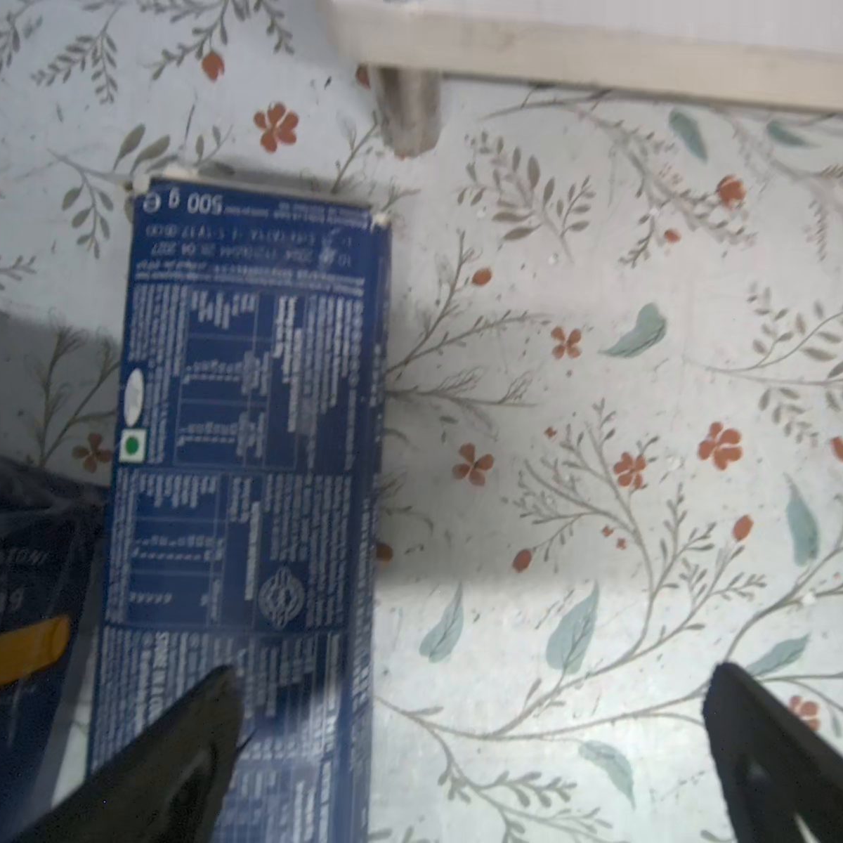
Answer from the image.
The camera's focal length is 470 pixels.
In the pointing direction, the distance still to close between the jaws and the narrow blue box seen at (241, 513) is 0.04 metres.
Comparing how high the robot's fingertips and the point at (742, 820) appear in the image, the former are higher.
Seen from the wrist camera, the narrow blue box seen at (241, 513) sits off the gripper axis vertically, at 0.01 metres up.
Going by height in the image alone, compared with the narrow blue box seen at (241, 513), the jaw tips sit lower.
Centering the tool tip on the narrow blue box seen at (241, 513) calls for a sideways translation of 0.06 metres left.
